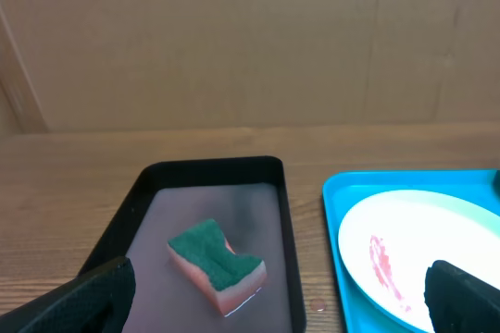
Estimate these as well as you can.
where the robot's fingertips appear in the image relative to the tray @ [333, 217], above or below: below
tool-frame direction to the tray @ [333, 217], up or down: down
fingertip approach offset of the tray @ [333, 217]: 23 centimetres
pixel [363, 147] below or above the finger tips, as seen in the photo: above
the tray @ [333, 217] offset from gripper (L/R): 6 centimetres to the right
